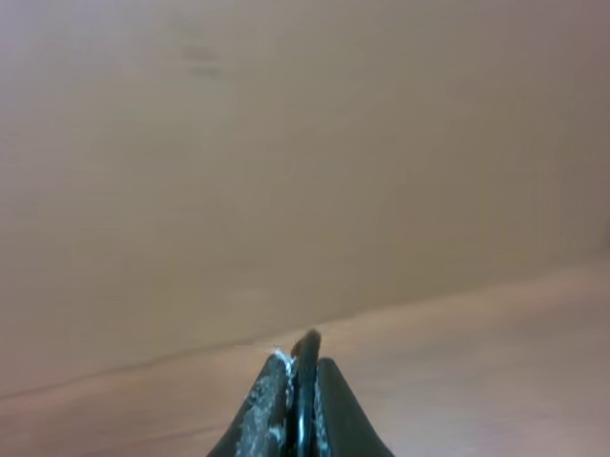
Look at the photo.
<question>Please tell me the depth of pixel 216,155 as seen from the camera. I need it in inches.</question>
<answer>Measured from the camera, pixel 216,155 is 23.3 inches away.</answer>
<question>Give me the direct distance from pixel 28,175 to pixel 506,405. I need it in inches.</question>
<answer>Measured in 3D, the distance from pixel 28,175 to pixel 506,405 is 30.1 inches.</answer>
<question>depth from camera for pixel 506,405
I need it in inches.</question>
<answer>The camera is separated from pixel 506,405 by 23.7 inches.</answer>
<question>What is the distance between the camera and pixel 18,391 (inches)?</question>
<answer>From where the picture was taken, pixel 18,391 is about 33.3 inches away.</answer>
<question>camera to pixel 28,175 distance pls
I need it in inches.</question>
<answer>Pixel 28,175 is at a depth of 22.7 inches.</answer>
<question>Given pixel 64,263 and pixel 264,326, return the one farther from the camera.</question>
<answer>Comparing how far pixel 64,263 and pixel 264,326 are from the camera, the farther is pixel 264,326.</answer>
